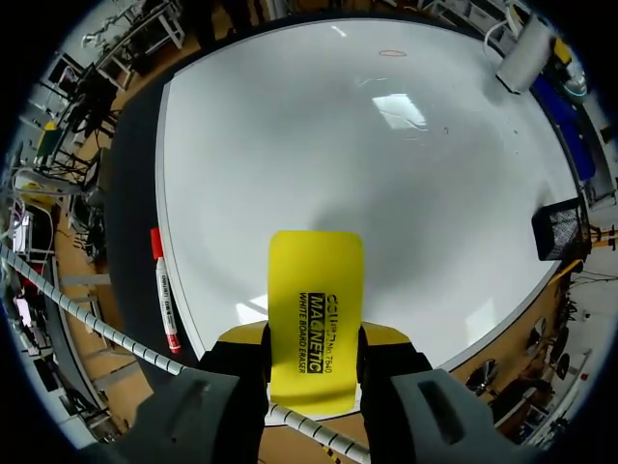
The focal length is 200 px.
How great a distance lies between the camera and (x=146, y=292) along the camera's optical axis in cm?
18.8

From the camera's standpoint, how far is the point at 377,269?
0.584 ft

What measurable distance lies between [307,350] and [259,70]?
0.327 m

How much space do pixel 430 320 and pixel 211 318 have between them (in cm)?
22.4

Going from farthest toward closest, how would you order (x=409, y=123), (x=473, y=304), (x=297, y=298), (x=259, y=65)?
(x=259, y=65) → (x=409, y=123) → (x=473, y=304) → (x=297, y=298)

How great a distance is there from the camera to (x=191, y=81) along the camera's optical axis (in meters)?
0.221

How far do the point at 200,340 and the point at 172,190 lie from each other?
177mm

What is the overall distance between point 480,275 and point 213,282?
0.289 m

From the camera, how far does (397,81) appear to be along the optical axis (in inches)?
7.79

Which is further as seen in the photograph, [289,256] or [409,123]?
[409,123]

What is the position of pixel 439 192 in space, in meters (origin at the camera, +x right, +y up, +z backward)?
(0.132, 0.046, -0.181)

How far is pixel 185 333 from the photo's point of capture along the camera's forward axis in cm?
18.3

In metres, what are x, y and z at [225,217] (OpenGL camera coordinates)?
(-0.089, 0.019, -0.190)

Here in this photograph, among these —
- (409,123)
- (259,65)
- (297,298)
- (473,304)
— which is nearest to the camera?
(297,298)

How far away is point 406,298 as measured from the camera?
17.4 centimetres

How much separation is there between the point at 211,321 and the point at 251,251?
0.088 meters

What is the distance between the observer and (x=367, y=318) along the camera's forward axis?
174 mm

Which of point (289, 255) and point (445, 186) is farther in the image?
point (445, 186)

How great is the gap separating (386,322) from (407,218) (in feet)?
0.331

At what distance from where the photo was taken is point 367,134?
0.191m

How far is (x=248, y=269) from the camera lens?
18.4cm

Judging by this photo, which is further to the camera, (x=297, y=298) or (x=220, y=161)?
(x=220, y=161)

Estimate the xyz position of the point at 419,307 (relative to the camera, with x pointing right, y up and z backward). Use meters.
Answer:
(0.103, -0.070, -0.172)
